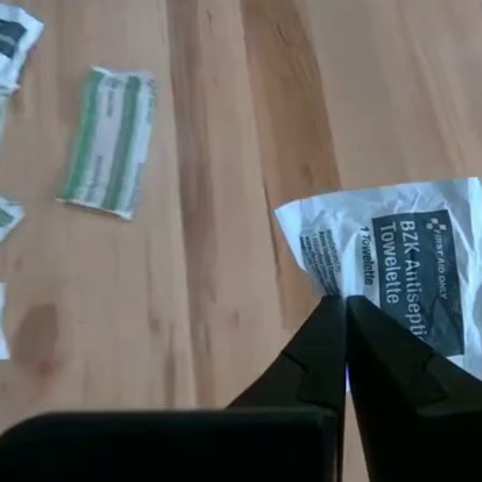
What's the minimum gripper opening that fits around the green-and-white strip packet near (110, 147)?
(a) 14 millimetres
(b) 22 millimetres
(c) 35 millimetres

(c)

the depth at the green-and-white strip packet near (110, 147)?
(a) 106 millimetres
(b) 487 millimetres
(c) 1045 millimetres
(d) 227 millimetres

(d)

